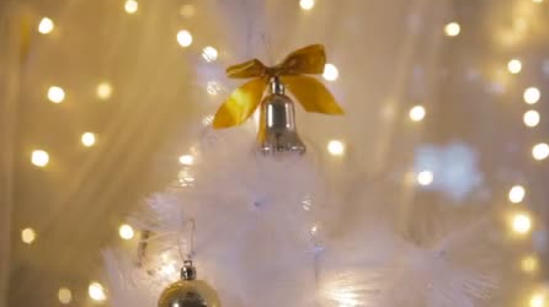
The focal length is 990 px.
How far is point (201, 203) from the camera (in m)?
0.601
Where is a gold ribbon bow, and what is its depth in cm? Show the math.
Pixel: (288, 79)
Edges: (216, 112), (324, 69)
Apparent span = √((324 − 216)² + (112 − 69)²) = 116 px
Real span ≈ 7.7 cm
Depth = focal length × real span / apparent span = 990 × 7.7 / 116 = 65.7 cm
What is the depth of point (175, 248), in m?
0.618
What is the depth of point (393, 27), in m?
0.784
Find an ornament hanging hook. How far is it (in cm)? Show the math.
Pixel: (191, 240)
Edges: (185, 260), (190, 217)
Apparent span = √((190 − 185)² + (260 − 217)²) = 43 px
Real span ≈ 2.6 cm
Depth = focal length × real span / apparent span = 990 × 2.6 / 43 = 59.9 cm
